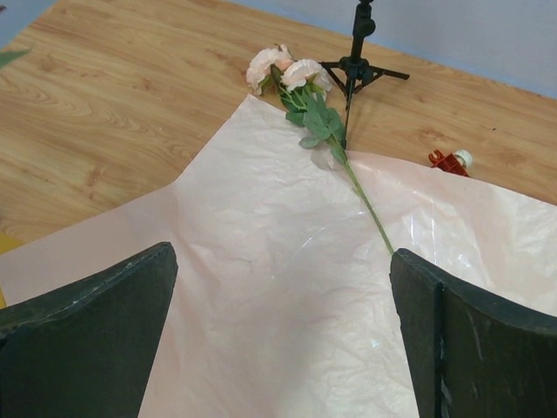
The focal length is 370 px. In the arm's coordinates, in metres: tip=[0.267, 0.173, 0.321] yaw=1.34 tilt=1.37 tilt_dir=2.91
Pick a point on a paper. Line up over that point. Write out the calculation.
Paper: pixel (280, 346)
Spot straight below the gripper: (295, 352)
Offset right in the picture ≈ -0.017 m
Offset up in the picture ≈ 0.006 m
Picture right, in the arm's axes = (cos(yaw), sin(yaw)) = (cos(1.34), sin(1.34)) = (0.229, 0.973)
Picture up, in the arm's axes = (-sin(yaw), cos(yaw)) = (-0.973, 0.229)
Move = offset right × picture right + offset up × picture up = -0.017 × (0.229, 0.973) + 0.006 × (-0.973, 0.229) = (-0.010, -0.015) m
Target = tip + move = (0.267, 0.173) + (-0.010, -0.015) = (0.257, 0.158) m
Length of the move = √((-0.010)² + (-0.015)²) = 0.018 m
Lined up before the move (within 0.02 m)? 0.018 < 0.02, so yes
